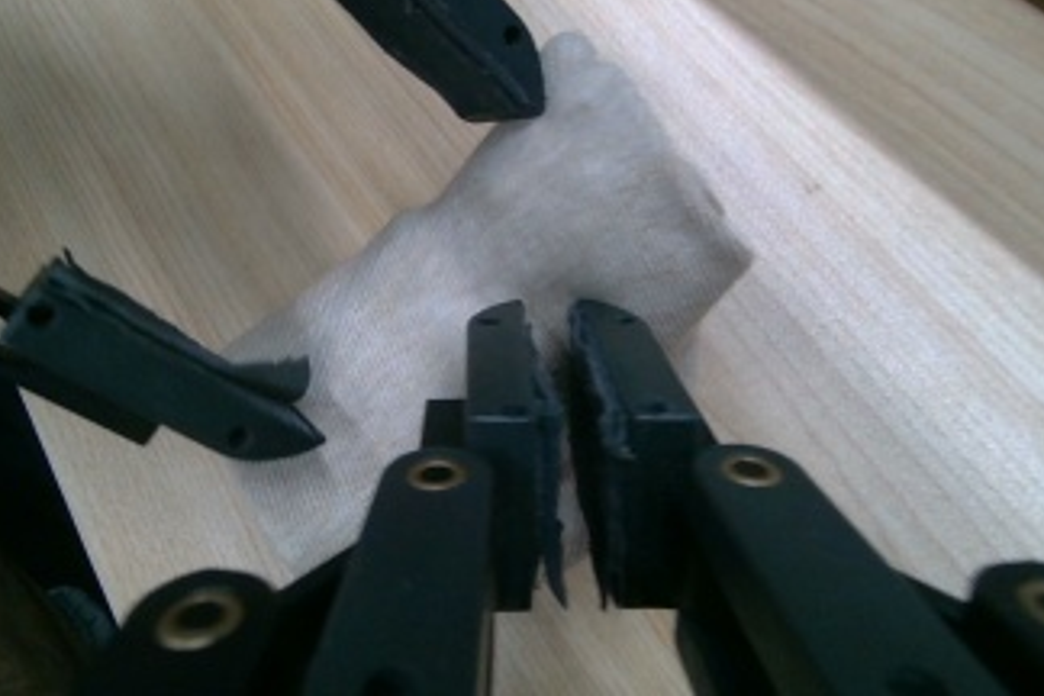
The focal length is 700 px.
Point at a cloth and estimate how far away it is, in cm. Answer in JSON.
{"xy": [571, 217], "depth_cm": 9.3}
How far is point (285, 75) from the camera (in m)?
0.171
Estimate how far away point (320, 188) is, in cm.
15.8
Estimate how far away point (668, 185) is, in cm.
9.1
